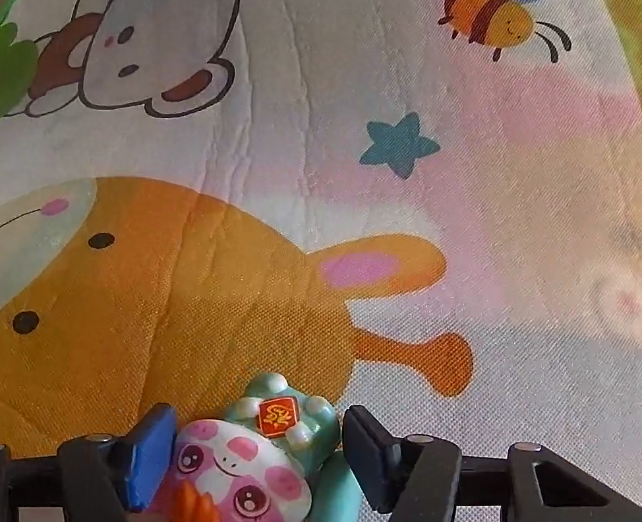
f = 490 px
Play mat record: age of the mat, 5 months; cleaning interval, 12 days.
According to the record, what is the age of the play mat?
5 months
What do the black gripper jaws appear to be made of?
Hard plastic, with metal screws
Give the depth of pixel (91, 490) relative to the camera. [mm]
67mm.
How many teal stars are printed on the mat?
There is one teal star printed on the mat.
Would you say the teal toy at (333, 503) is behind pixel (95, 142), depth-wise, from the camera's view?
No.
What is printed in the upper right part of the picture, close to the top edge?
It is a cartoon bee with a striped body.
Measure the teal toy at (333, 503) to pixel (91, 490), straight line. [mm]
82mm.
Given 280mm, is pixel (200, 385) nearer the camera than that?
Yes.
